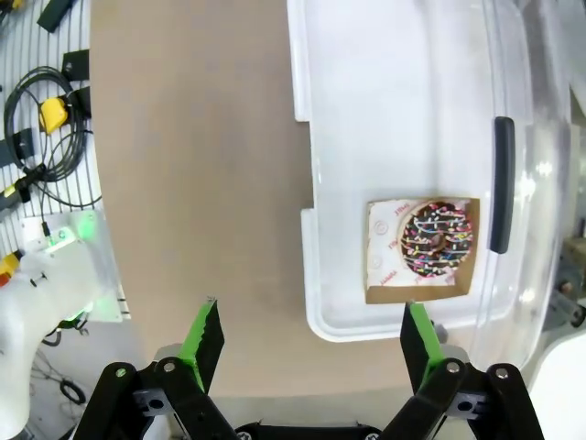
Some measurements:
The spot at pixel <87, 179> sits 54.2 cm from the camera.
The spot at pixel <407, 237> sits 36.6 cm from the camera.
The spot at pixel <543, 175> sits 35.2 cm from the camera.
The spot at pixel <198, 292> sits 43.5 cm from the camera.
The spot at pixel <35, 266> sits 44.5 cm from the camera.
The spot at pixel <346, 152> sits 37.3 cm from the camera.
